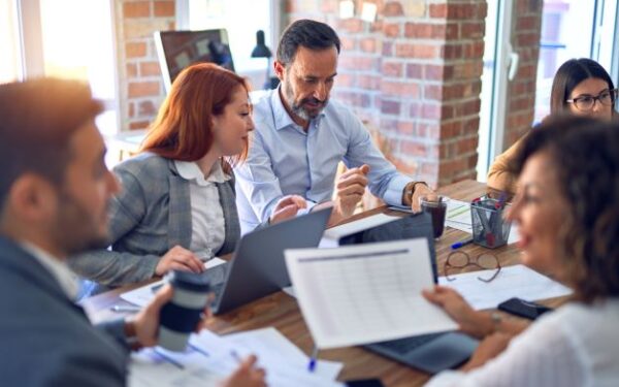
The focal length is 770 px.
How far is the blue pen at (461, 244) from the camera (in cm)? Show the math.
Edges: (450, 247), (473, 239)
Physical size across the view ≈ 6.3 cm
Size in pixels = sqrt((473 - 450)^2 + (247 - 239)^2) = 24 px
Depth = focal length * physical size / size in pixels = 770 * 6.3 / 24 = 202.1 cm
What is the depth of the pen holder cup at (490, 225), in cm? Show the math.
Edges: (490, 198), (490, 248)
Physical size across the view ≈ 13.1 cm
Size in pixels = 248 - 198 = 50 px
Depth = focal length * physical size / size in pixels = 770 * 13.1 / 50 = 201.7 cm
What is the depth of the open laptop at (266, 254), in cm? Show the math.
Edges: (208, 272), (327, 224)
Physical size across the view ≈ 25.8 cm
Size in pixels = sqrt((327 - 208)^2 + (272 - 224)^2) = 128 px
Depth = focal length * physical size / size in pixels = 770 * 25.8 / 128 = 155.2 cm
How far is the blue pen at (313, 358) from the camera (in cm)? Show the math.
Edges: (316, 347), (310, 371)
Physical size across the view ≈ 4.4 cm
Size in pixels = sqrt((316 - 310)^2 + (371 - 347)^2) = 25 px
Depth = focal length * physical size / size in pixels = 770 * 4.4 / 25 = 135.5 cm
